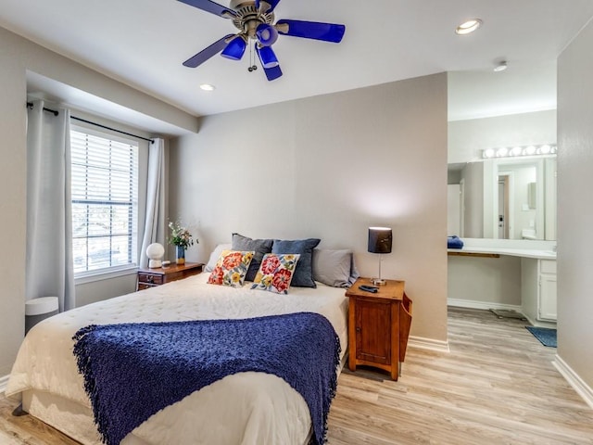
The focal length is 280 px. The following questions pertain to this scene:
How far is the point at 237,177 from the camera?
3758 millimetres

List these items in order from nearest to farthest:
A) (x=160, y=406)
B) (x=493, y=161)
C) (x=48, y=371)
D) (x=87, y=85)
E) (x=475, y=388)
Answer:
(x=160, y=406) < (x=48, y=371) < (x=475, y=388) < (x=87, y=85) < (x=493, y=161)

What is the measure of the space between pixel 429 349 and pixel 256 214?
8.17ft

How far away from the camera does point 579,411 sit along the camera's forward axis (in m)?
1.90

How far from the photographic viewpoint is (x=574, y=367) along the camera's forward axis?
7.25ft

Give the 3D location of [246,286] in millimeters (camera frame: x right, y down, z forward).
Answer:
(-490, 636, 2727)

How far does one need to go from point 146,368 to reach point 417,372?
216 centimetres

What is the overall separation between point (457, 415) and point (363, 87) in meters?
3.07

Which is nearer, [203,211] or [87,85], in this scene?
[87,85]

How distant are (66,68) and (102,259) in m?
2.10

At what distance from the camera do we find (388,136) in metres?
2.97

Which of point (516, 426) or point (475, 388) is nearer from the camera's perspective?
point (516, 426)

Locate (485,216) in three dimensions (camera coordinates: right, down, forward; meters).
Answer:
(2.76, -0.09, 4.01)

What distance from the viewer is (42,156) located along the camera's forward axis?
276 cm

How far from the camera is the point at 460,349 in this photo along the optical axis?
9.18 feet

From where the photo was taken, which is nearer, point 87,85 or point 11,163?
point 11,163

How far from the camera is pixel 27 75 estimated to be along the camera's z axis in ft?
7.68

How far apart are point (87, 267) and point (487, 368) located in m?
4.31

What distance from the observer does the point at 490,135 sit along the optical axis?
3982 millimetres

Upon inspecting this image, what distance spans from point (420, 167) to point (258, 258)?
6.37 feet

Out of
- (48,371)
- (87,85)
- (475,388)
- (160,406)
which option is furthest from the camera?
(87,85)

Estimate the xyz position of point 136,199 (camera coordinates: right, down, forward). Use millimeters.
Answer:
(-2212, -314, 3818)

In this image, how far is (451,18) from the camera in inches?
78.2
